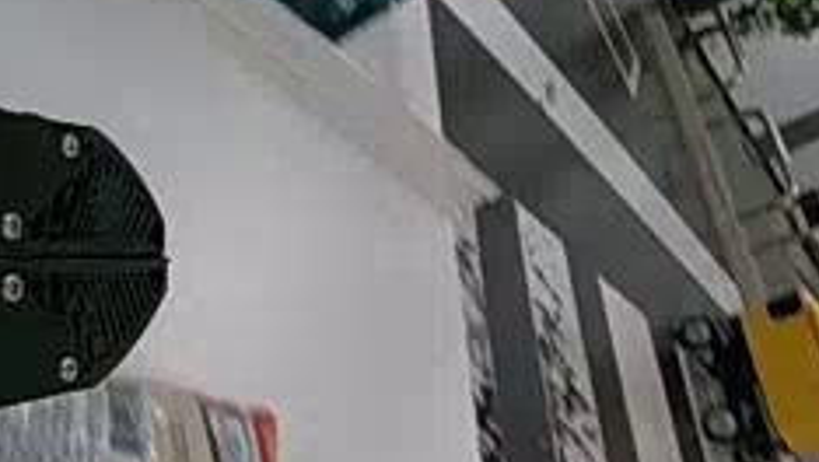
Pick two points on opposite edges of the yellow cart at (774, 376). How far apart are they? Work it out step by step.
Physical size: about 74.9 cm
Edge pixels: (753, 308), (797, 452)
Size in the image = sqrt((797 - 753)^2 + (452 - 308)^2) = 151 px
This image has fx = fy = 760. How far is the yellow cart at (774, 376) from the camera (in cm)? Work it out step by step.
Distance = focal length * physical size / size in the image = 760 * 74.9 / 151 = 377.0 cm
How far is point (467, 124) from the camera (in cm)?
282.5
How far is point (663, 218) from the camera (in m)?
5.009
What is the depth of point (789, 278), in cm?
745.6
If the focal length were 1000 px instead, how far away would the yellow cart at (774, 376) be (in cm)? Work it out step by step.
Distance = focal length * physical size / size in the image = 1000 * 74.9 / 151 = 496.0 cm
